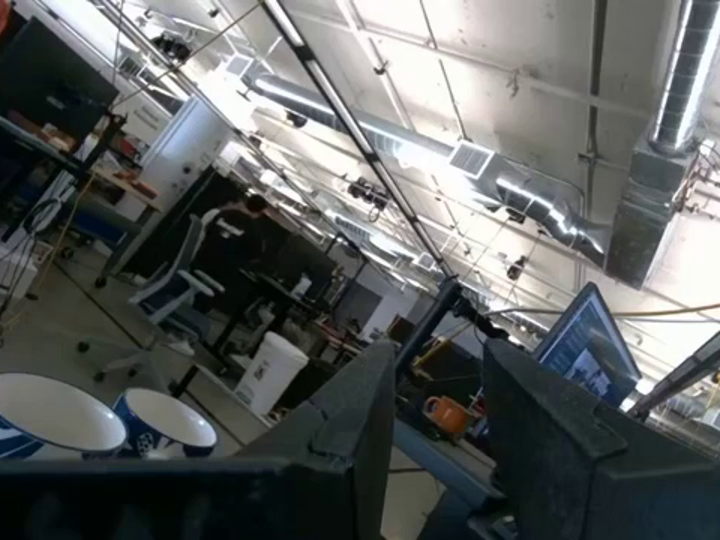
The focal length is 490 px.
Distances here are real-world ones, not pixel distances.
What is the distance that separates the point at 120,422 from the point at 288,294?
4017mm

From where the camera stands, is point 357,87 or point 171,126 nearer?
point 357,87

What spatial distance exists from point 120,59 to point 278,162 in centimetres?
181.5

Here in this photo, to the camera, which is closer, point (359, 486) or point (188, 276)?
point (359, 486)

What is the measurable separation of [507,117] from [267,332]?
2.52 meters

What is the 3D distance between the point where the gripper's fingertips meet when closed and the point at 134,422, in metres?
0.32

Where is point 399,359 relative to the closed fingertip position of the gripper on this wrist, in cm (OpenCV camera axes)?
(9.4, 22.6, 123.0)

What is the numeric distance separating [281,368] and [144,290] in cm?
135.4

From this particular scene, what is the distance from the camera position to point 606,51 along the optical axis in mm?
2431

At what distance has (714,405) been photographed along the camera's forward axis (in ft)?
14.13

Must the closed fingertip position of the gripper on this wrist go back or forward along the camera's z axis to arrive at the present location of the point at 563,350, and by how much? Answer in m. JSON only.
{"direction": "forward", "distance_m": 0.912}

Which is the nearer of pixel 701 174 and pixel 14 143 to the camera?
pixel 701 174

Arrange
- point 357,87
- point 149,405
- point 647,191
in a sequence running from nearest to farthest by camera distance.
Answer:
1. point 149,405
2. point 647,191
3. point 357,87

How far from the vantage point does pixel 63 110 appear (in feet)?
9.38

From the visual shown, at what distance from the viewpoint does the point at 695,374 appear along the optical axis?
289.2 centimetres

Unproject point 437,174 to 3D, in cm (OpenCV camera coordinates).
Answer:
(66.2, -80.9, 410.4)

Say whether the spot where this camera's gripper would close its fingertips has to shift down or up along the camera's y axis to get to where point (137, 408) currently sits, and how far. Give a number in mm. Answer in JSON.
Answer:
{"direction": "down", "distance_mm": 83}

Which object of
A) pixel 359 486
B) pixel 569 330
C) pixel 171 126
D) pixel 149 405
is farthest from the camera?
pixel 171 126

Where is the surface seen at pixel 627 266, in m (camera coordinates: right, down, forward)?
(1.900, -0.027, 3.302)

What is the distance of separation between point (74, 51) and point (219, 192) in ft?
8.56

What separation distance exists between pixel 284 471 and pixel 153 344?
4.51 m

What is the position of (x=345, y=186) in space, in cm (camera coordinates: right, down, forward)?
(-15.1, -94.3, 555.0)

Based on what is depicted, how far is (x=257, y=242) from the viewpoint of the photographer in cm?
436.9

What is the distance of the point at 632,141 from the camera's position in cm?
281.7

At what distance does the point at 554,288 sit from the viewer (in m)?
4.84

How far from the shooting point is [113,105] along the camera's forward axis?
2991mm

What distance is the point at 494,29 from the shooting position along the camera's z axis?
110.28 inches
